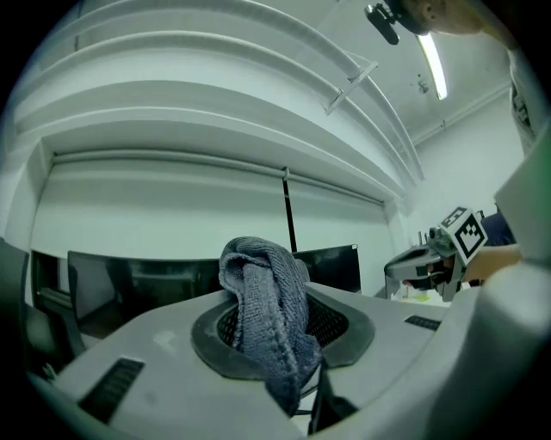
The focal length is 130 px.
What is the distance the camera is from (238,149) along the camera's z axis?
0.64 meters

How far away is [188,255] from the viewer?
0.48 m

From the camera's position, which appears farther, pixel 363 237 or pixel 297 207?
pixel 363 237

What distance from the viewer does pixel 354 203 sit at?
3.996ft

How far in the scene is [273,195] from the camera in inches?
30.81

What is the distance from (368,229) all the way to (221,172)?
142.6cm

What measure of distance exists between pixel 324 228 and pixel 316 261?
2.269 ft

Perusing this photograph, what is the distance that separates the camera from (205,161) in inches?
24.31

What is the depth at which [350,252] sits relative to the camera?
1.033 ft

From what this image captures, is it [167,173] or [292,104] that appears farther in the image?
[292,104]

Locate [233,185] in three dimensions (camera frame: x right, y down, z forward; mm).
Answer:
(-238, -188, 683)

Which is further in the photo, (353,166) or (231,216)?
(353,166)

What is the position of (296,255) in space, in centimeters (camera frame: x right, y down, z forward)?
(3.6, 6.8, 23.4)

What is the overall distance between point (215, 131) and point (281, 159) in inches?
15.99

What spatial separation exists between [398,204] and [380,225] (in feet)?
1.91

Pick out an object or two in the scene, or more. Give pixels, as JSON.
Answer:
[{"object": "cloth", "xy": [265, 296]}]

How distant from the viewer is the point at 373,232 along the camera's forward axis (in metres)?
1.25

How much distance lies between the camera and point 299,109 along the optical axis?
0.67m
